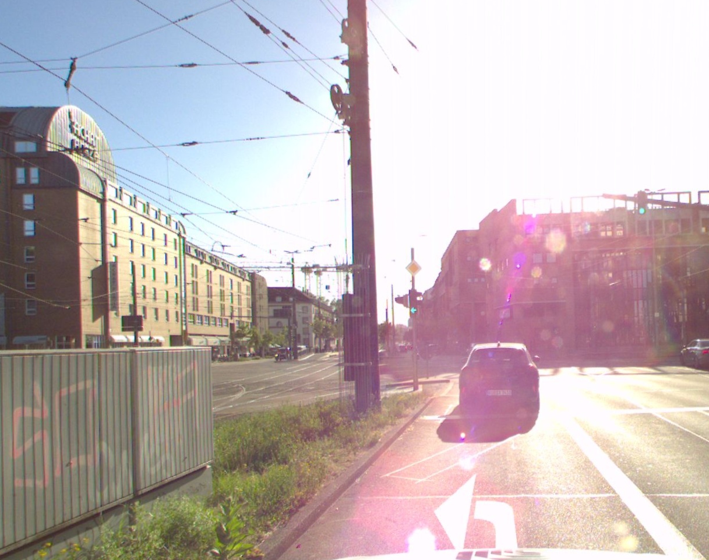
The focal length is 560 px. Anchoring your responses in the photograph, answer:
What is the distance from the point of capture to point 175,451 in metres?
5.10

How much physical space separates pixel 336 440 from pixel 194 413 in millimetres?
3509

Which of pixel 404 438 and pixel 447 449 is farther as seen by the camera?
pixel 404 438

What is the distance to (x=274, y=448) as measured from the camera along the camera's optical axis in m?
8.04

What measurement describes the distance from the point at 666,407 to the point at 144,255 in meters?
82.1

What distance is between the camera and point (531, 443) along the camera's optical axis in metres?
7.63

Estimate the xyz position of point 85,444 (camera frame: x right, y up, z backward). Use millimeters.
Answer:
(-1656, -1073, -4116)

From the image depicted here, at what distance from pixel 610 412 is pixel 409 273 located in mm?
9626

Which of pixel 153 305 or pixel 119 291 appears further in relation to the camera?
pixel 153 305

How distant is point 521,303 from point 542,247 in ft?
25.7

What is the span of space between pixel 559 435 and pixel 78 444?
649 cm

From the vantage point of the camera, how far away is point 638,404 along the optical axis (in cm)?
1142

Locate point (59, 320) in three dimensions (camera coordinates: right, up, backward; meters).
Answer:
(-29.47, -4.64, -68.93)

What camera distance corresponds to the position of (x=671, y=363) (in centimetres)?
2686

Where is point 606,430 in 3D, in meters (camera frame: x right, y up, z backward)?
(4.05, -2.39, -8.28)

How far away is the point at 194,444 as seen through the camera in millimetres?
5321

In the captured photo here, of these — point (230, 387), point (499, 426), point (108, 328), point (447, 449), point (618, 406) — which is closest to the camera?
point (447, 449)

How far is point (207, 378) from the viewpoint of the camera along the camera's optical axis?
565 cm

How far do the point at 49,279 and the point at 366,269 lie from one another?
217 ft

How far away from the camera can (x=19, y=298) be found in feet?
230

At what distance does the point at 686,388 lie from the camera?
565 inches

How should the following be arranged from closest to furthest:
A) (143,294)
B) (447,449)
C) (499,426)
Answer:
1. (447,449)
2. (499,426)
3. (143,294)
